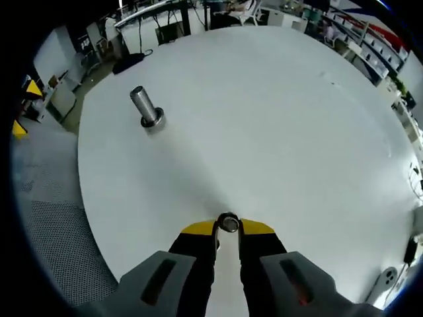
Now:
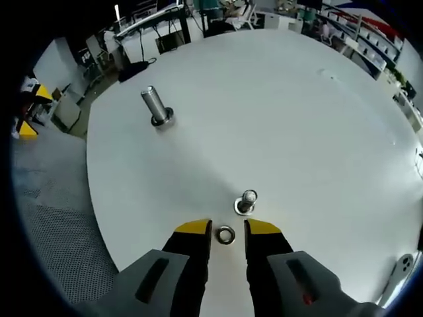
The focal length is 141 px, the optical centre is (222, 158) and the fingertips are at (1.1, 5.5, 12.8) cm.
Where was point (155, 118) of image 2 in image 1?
[145, 119]
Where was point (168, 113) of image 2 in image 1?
[159, 113]
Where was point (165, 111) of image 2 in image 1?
[155, 112]
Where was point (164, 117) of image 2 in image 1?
[154, 118]
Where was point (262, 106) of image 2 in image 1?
[258, 110]
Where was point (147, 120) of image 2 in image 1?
[137, 120]
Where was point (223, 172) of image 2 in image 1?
[213, 175]
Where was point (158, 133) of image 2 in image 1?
[148, 135]
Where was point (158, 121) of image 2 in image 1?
[148, 122]
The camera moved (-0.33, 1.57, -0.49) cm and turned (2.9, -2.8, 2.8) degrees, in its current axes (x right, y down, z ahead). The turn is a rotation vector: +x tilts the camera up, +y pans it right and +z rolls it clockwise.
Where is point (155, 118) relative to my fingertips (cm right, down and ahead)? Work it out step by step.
Match in image 1: (145, 119)
Lens distortion: significant, but it mostly cancels in the depth
Without the rotation = (145, 119) rotated by (-2.9, 2.8, -2.8) degrees = (153, 131)
Parallax in y = 131 - 118 = 13 px
Pixels from centre = 131 - 158 = -27 px
Depth = (focal length * move down - pixels from centre * move ahead) / parallax = (141 * 1.57 - (-27) * (-0.49)) / 13 = (221.37 - 13.23) / 13 = 208.14 / 13 = 16.0 cm
Right of the camera ~ -8.6 cm
Down from the camera ~ -5.1 cm
Offset = (right, down, depth) - fingertips = (-8.6, -5.1, 16.0) - (1.1, 5.5, 12.8) = (-9.7, -10.6, 3.2) cm
If I closed now, would that point be between the fingertips? no
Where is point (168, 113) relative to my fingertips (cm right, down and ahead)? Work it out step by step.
Match in image 1: (159, 113)
Lens distortion: significant, but it mostly cancels in the depth
Without the rotation = (159, 113) rotated by (-2.9, 2.8, -2.8) degrees = (166, 124)
Parallax in y = 124 - 113 = 11 px
Pixels from centre = 124 - 158 = -34 px
Depth = (focal length * move down - pixels from centre * move ahead) / parallax = (141 * 1.57 - (-34) * (-0.49)) / 11 = (221.37 - 16.66) / 11 = 204.71 / 11 = 18.6 cm
Right of the camera ~ -7.8 cm
Down from the camera ~ -6.6 cm
Offset = (right, down, depth) - fingertips = (-7.8, -6.6, 18.6) - (1.1, 5.5, 12.8) = (-8.9, -12.1, 5.8) cm
If I closed now, would that point be between the fingertips? no
